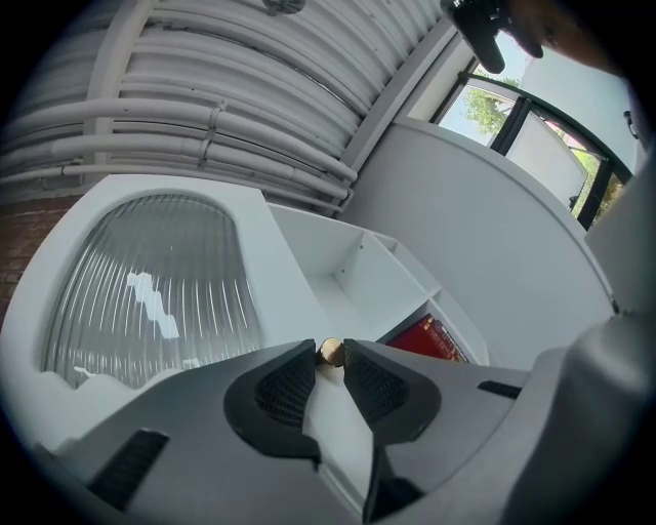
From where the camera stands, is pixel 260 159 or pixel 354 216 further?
pixel 354 216

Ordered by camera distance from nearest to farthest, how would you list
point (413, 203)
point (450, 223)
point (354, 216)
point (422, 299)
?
point (422, 299), point (450, 223), point (413, 203), point (354, 216)

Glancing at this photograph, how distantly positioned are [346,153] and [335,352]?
153.3 cm

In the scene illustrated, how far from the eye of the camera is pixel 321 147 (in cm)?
112.0

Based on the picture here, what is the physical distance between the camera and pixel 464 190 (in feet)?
2.273

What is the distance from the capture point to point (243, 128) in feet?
1.724

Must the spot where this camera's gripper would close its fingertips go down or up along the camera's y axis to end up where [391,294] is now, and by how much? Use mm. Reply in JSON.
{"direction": "down", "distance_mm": 49}

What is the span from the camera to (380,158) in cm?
109.2

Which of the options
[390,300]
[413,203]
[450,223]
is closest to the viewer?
[390,300]

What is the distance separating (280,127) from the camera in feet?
2.864

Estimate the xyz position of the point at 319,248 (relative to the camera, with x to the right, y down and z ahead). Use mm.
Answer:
(-26, -47, 487)

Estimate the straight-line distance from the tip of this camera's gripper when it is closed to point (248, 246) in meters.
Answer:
0.118

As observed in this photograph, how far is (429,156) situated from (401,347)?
1.179 metres

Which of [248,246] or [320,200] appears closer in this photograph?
[248,246]

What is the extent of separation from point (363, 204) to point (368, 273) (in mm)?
882

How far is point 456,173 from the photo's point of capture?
0.714m

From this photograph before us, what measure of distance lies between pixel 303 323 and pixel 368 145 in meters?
1.449

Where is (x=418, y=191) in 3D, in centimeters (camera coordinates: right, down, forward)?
(61.3, -48.8, 90.1)

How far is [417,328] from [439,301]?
0.429 m

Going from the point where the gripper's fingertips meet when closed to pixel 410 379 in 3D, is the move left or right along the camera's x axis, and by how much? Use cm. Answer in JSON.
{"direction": "right", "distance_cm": 2.6}

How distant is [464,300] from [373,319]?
2.175 ft

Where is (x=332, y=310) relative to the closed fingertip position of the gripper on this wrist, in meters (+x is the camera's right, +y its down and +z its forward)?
(0.009, 0.106, 0.405)

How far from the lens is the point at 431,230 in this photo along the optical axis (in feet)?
2.825

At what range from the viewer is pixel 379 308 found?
0.502 m

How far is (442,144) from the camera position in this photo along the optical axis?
0.743m

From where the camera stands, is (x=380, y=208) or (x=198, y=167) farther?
(x=380, y=208)

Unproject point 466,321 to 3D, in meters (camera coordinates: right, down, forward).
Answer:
(0.595, 0.248, 0.507)
